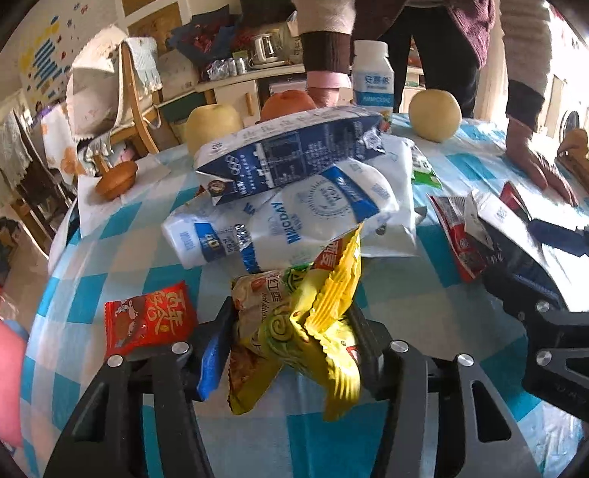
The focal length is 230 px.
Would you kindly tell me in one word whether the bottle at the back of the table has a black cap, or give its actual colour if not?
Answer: White
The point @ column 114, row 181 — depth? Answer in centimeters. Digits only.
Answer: 25.8
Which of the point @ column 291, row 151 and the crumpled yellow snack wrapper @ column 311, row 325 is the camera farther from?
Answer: point @ column 291, row 151
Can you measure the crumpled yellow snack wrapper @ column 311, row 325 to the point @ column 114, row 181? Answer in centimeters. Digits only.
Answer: 34.2
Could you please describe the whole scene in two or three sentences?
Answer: A table with a blue and white checkered cloth holds a crumpled yellow snack wrapper, a small red packet, blue and white pouches, some round fruit and a bottle. Black gripper fingers reach in around the yellow wrapper, and another black gripper is visible on the right. A person stands behind the table with their hands on it, and there are chairs and a counter in the background.
